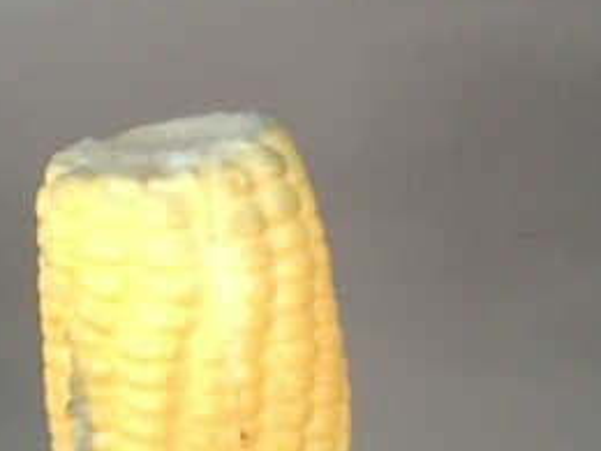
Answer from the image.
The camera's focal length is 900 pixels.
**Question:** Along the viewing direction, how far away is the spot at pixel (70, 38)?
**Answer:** Around 38.7 cm.

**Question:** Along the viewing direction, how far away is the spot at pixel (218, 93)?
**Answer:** Around 39.7 cm.

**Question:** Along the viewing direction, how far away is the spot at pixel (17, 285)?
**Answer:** Around 43.6 cm.

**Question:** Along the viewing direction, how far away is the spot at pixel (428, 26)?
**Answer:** Around 38.4 cm.

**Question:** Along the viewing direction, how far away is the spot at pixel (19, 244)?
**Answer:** Around 42.8 cm.

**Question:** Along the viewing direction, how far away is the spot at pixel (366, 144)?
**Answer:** Around 40.5 cm.

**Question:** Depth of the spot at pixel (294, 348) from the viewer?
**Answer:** Around 11.8 cm.

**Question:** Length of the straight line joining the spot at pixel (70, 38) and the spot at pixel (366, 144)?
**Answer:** Around 13.9 cm.

